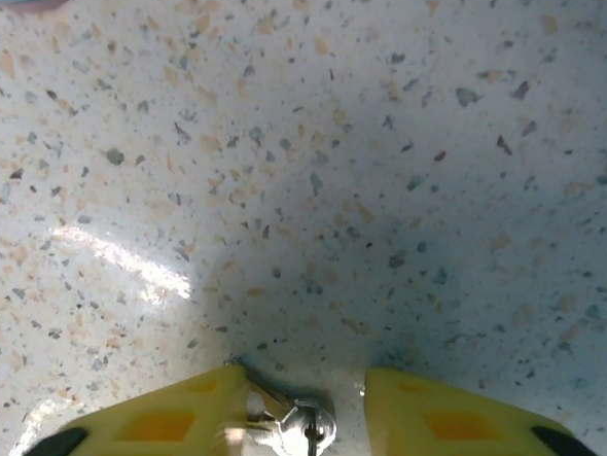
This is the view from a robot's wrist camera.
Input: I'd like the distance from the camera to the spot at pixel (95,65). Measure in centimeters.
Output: It's roughly 7.9 centimeters from the lens.
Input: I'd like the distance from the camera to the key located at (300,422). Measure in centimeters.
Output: It's roughly 9.4 centimeters from the lens.
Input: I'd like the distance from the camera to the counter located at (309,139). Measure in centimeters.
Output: It's roughly 8.0 centimeters from the lens.
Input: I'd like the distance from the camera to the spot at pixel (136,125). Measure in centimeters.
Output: It's roughly 8.1 centimeters from the lens.
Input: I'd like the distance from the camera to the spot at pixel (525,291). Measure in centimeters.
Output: It's roughly 8.4 centimeters from the lens.
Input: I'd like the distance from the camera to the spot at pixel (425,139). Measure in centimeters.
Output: It's roughly 7.8 centimeters from the lens.
